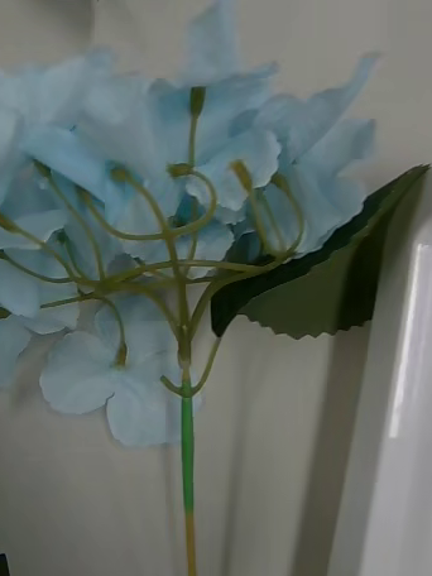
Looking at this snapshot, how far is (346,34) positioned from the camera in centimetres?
22.1

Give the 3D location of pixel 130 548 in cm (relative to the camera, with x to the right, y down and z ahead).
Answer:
(-3.5, 10.7, 19.6)

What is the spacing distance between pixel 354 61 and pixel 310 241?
95 mm

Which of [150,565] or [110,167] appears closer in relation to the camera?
[110,167]

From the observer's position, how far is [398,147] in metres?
0.215

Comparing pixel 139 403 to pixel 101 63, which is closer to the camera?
pixel 101 63

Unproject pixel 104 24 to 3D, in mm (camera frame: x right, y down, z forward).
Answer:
(-48, -113, 221)

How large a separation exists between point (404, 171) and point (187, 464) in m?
0.150

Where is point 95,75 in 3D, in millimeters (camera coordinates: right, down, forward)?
(-35, -61, 147)

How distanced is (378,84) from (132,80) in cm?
12.8

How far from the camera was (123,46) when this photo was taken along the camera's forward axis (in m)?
0.220

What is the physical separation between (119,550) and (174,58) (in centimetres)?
20.8

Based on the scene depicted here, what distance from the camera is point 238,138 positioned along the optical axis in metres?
0.156

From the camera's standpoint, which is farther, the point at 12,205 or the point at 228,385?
the point at 228,385

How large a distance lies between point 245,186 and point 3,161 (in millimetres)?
68

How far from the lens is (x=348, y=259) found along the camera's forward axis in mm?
207

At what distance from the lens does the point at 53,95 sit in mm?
147

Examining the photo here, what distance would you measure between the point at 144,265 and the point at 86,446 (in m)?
0.084

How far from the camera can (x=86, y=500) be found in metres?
0.198

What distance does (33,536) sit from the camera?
0.196 meters

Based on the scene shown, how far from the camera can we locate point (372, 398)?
191 millimetres
